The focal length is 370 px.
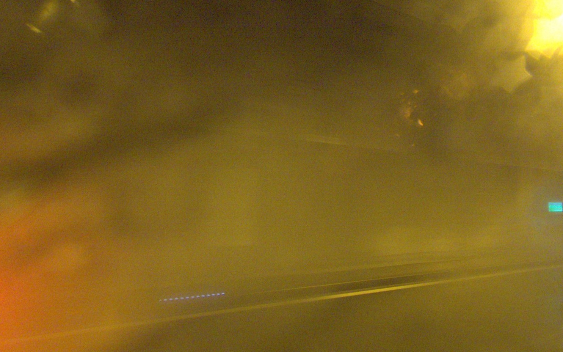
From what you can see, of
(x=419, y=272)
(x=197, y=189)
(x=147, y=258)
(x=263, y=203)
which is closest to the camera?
(x=147, y=258)

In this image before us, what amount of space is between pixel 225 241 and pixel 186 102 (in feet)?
7.81

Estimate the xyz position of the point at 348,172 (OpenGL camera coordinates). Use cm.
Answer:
(148, 8, -815)

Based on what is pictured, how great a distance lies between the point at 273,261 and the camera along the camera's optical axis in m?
6.91

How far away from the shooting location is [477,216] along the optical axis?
10.4m

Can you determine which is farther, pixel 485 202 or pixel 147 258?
pixel 485 202

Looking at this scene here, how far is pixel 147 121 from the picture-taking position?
20.0ft

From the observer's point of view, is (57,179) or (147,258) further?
(147,258)

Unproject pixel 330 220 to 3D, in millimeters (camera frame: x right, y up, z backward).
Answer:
(1022, -909, -7823)

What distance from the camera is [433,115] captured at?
9406mm

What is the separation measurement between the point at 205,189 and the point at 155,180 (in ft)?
2.77

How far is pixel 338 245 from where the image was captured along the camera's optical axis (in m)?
7.80

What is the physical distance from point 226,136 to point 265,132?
0.81 m

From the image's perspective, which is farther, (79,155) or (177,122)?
(177,122)

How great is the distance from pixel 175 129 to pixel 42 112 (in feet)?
6.12

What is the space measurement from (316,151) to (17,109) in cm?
499

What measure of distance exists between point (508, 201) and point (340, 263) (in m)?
6.69

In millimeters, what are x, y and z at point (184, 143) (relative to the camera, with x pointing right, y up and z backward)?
(-1632, 527, -6390)

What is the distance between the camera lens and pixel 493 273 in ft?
26.0

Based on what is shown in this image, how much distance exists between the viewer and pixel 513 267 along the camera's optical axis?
28.1 feet

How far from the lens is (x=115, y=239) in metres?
5.82

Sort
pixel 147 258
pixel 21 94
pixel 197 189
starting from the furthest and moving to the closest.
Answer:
pixel 197 189, pixel 147 258, pixel 21 94

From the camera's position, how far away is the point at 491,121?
10701 millimetres
